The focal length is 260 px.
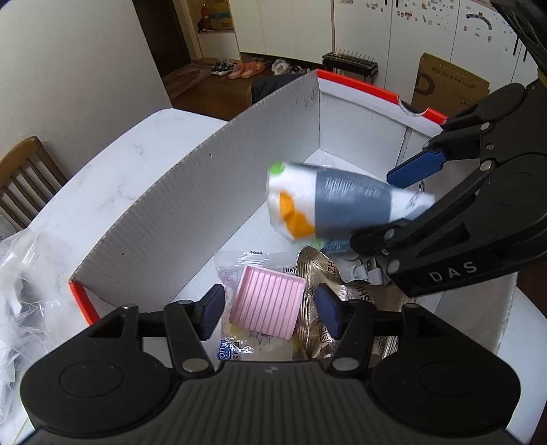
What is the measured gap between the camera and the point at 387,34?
1.129 metres

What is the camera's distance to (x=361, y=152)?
26.1 cm

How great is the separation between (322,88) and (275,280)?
190 millimetres

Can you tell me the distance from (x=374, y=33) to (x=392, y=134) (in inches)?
62.70

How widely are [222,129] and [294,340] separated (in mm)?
154

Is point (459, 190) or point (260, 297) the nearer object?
point (459, 190)

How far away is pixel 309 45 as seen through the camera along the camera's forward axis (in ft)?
5.142

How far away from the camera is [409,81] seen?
1289mm

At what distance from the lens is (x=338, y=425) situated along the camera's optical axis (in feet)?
0.128

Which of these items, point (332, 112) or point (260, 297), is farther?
point (332, 112)

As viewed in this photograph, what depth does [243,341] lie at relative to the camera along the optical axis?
160mm

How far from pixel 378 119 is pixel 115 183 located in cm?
35.5

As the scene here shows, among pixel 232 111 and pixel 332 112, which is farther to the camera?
pixel 232 111

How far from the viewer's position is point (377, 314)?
93mm

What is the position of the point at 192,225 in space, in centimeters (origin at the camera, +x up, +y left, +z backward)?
(0.2, 6.3, -19.8)

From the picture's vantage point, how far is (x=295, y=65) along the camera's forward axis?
6.048 ft

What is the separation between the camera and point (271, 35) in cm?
167.2

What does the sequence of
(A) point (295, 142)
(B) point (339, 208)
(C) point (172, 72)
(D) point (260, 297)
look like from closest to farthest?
(B) point (339, 208)
(D) point (260, 297)
(A) point (295, 142)
(C) point (172, 72)

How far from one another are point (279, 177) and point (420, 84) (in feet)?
5.072

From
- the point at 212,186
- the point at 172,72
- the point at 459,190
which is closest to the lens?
the point at 459,190

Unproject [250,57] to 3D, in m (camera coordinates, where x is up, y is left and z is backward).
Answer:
(1.651, 0.196, -2.088)

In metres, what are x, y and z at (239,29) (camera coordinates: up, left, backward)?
(1.777, 0.279, -1.780)

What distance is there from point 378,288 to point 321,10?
1893 millimetres
